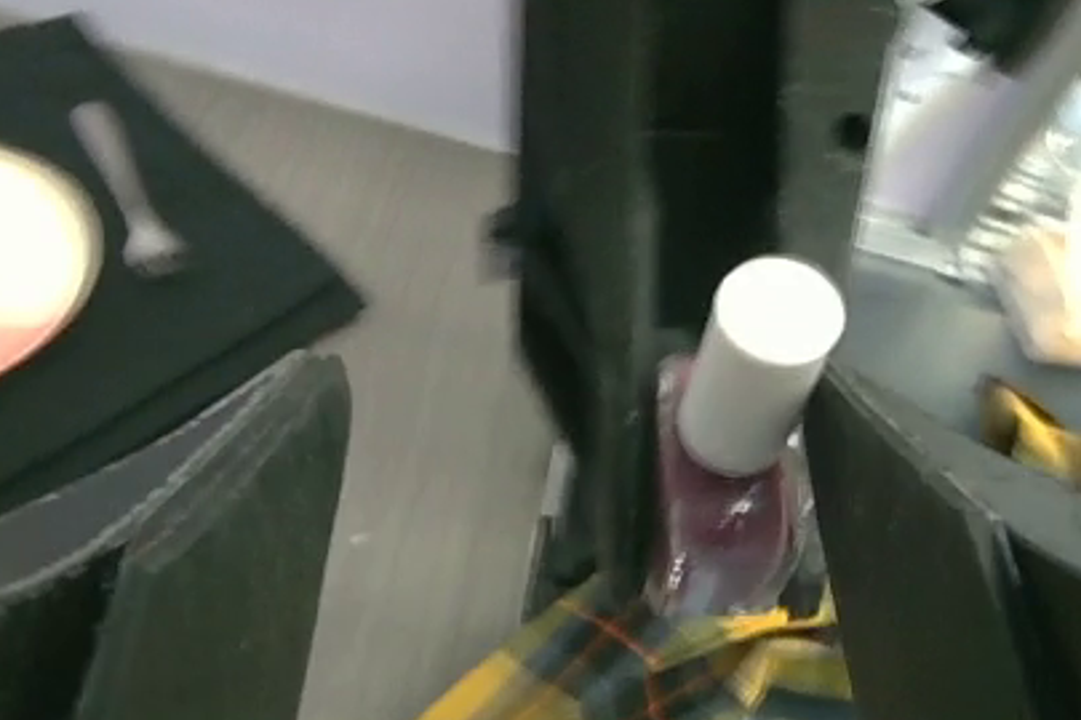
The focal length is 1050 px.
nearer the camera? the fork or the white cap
the white cap
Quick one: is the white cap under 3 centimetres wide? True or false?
true
